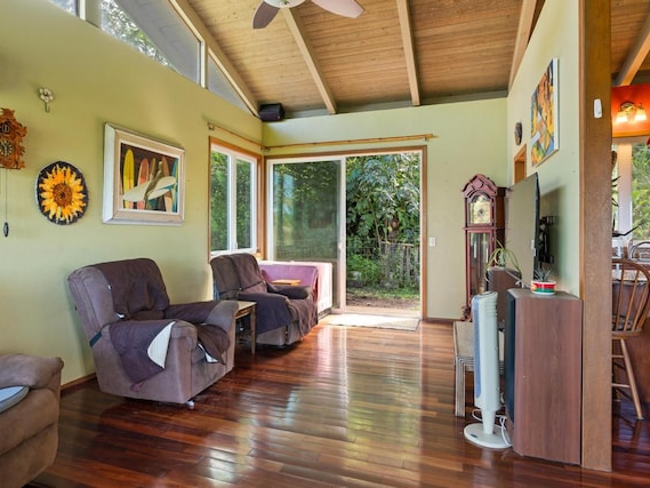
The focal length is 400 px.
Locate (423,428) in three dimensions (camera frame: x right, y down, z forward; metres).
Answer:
(0.58, 1.10, 2.40)

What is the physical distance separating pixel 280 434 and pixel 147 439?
0.74 meters

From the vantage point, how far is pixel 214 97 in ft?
15.4

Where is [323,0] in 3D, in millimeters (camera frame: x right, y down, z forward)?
(-11, -1684, 2773)

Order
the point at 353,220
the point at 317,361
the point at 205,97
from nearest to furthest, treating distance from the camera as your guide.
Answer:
the point at 317,361
the point at 205,97
the point at 353,220

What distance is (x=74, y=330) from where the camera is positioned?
299 cm

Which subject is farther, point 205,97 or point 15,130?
point 205,97

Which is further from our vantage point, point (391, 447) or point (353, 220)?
point (353, 220)

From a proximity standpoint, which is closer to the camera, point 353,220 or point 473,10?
point 473,10

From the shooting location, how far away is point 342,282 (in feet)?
18.9

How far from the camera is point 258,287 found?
4436mm

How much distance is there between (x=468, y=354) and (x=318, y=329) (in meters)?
2.50

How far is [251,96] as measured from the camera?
5720 mm

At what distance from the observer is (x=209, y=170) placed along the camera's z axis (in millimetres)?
4605

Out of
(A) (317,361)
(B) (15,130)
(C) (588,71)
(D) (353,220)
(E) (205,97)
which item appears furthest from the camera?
(D) (353,220)

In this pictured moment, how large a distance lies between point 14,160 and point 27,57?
28.7 inches

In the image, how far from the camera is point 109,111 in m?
3.26

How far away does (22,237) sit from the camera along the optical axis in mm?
2603

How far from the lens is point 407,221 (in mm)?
7248

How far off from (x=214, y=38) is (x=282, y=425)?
14.4ft

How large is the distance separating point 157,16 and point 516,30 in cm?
374

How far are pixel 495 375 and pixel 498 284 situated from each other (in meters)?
1.40

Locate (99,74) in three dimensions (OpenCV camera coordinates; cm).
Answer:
(-181, -136, 316)
